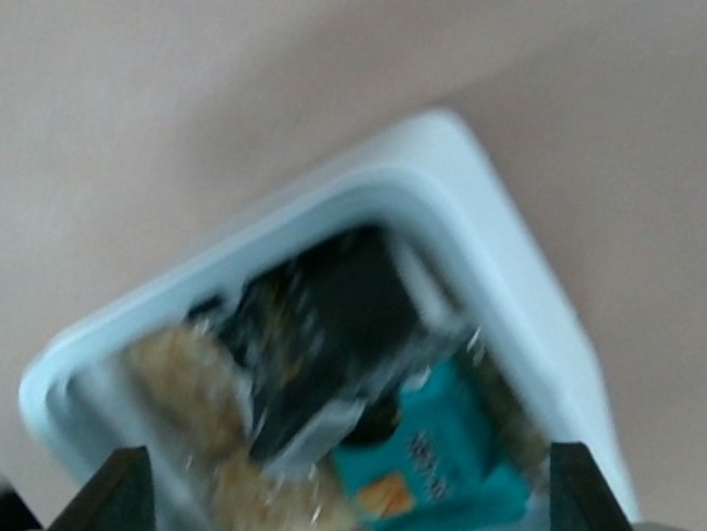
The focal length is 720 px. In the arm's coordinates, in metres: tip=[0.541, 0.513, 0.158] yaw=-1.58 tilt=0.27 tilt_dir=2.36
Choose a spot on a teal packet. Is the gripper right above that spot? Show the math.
Teal packet: at (440, 478)
Spot straight below the gripper: (378, 388)
Error right in the picture ~ 0.014 m
Error up in the picture ~ -0.045 m
Picture right, in the arm's axes = (cos(yaw), sin(yaw)) = (cos(-1.58), sin(-1.58)) = (-0.009, -1.000)
Picture up, in the arm's axes = (-sin(yaw), cos(yaw)) = (1.000, -0.009)
Move = error right * picture right + error up * picture up = 0.014 * (-0.009, -1.000) + (-0.045) * (1.000, -0.009) = (-0.045, -0.014) m
Target = tip + move = (0.541, 0.513) + (-0.045, -0.014) = (0.496, 0.499) m
Distance to move = sqrt((-0.045)**2 + (-0.014)**2) = 0.047 m
Lined up (within 0.02 m)? 0.047 >= 0.02, so no
